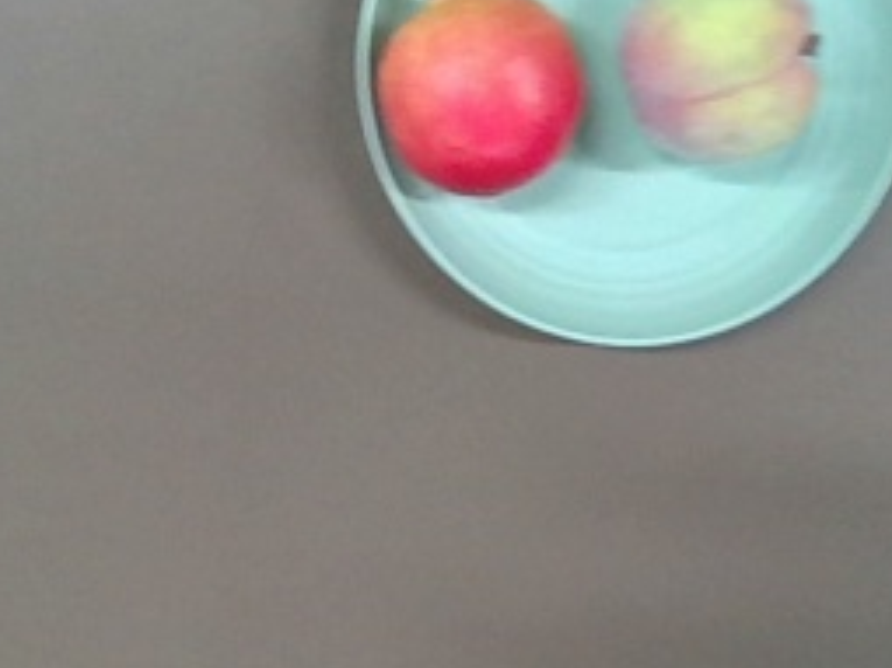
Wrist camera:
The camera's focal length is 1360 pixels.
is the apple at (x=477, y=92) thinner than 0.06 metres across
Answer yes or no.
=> No.
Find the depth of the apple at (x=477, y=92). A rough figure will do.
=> I'd say 50 centimetres.
